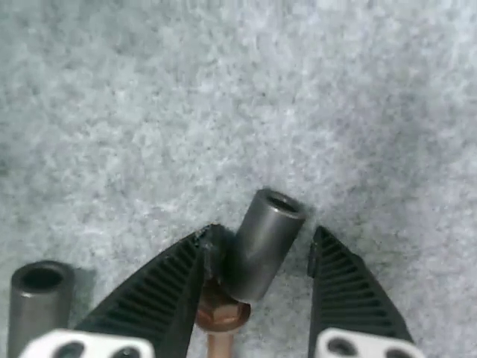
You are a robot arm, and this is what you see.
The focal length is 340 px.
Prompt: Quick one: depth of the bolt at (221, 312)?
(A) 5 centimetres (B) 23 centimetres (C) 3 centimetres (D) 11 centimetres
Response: D

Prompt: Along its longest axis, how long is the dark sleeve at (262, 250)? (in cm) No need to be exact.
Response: 4 centimetres.

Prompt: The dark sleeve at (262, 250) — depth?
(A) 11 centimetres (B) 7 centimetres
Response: A

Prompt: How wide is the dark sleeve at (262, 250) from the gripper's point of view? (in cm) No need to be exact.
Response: 2 centimetres.

